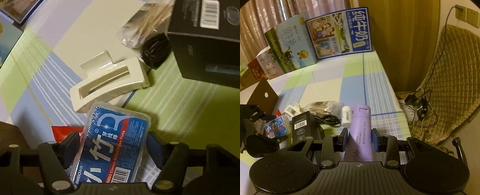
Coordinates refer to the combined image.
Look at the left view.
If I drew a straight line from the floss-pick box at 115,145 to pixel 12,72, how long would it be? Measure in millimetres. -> Roughly 307 mm.
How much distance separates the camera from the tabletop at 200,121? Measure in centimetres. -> Roughly 15.8 cm.
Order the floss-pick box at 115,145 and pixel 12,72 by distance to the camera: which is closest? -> The floss-pick box at 115,145.
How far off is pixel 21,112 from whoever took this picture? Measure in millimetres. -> Roughly 270 mm.
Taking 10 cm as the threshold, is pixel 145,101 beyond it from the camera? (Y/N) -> Y.
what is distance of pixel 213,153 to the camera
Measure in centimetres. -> Roughly 8.1 cm.
